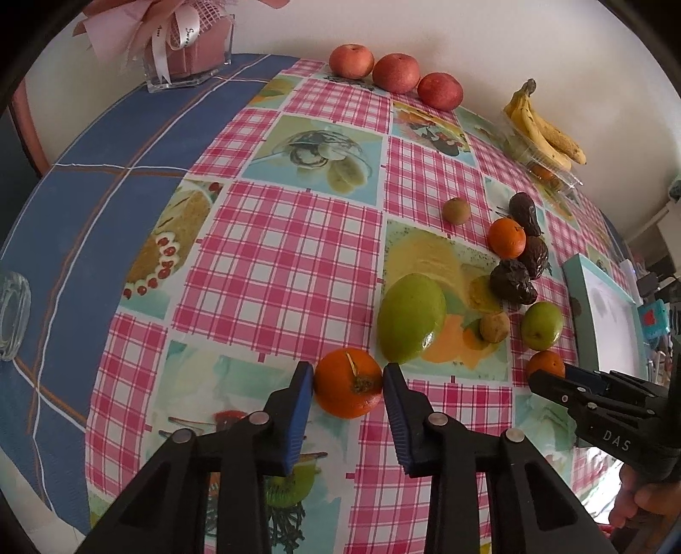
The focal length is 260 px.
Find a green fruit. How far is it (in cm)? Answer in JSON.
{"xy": [412, 312], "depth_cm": 13.5}
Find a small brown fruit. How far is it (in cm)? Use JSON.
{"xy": [457, 208], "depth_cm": 19.7}
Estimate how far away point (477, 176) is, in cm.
25.8
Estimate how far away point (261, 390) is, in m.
0.132
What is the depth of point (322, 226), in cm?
18.1
